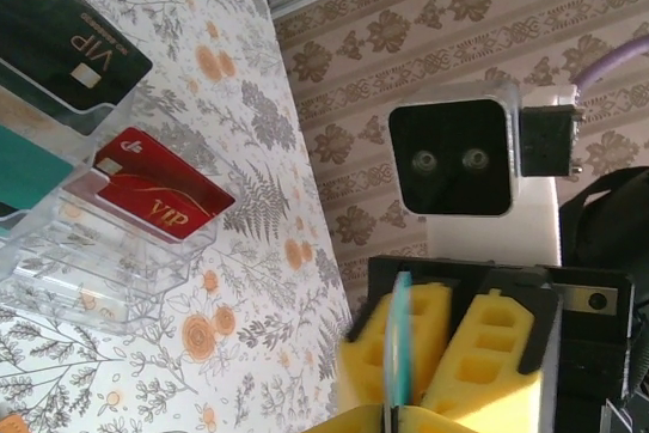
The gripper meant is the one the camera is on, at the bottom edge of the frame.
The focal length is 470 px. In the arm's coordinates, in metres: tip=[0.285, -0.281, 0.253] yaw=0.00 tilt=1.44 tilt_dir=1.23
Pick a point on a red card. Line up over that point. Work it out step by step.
Red card: pixel (161, 193)
Where the gripper would land: left of the picture
Gap right in the picture ~ 0.027 m
Gap up in the picture ~ 0.187 m
Picture right, in the arm's axes = (cos(yaw), sin(yaw)) = (cos(0.00), sin(0.00)) = (1.000, 0.000)
Picture up, in the arm's axes = (-sin(yaw), cos(yaw)) = (0.000, 1.000)
Move = gap right * picture right + gap up * picture up = 0.027 * (1.000, 0.000) + 0.187 * (0.000, 1.000) = (0.027, 0.187) m
Target = tip + move = (0.285, -0.281) + (0.027, 0.187) = (0.312, -0.094) m
Length of the move = sqrt(0.027**2 + 0.187**2) = 0.189 m
Lined up to begin with (within 0.02 m)? 0.189 >= 0.02, so no
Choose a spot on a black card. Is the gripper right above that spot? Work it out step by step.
Black card: pixel (65, 56)
Where the gripper would land: left of the picture
Gap right in the picture ~ -0.058 m (measured in the arm's xy plane; from this camera angle, the point appears right of the landing spot)
Gap up in the picture ~ 0.183 m
Picture right, in the arm's axes = (cos(yaw), sin(yaw)) = (cos(0.00), sin(0.00)) = (1.000, 0.000)
Picture up, in the arm's axes = (-sin(yaw), cos(yaw)) = (0.000, 1.000)
Move = gap right * picture right + gap up * picture up = -0.058 * (1.000, 0.000) + 0.183 * (0.000, 1.000) = (-0.058, 0.183) m
Target = tip + move = (0.285, -0.281) + (-0.058, 0.183) = (0.227, -0.098) m
Length of the move = sqrt((-0.058)**2 + 0.183**2) = 0.192 m
Lined up (within 0.02 m)? 0.192 >= 0.02, so no
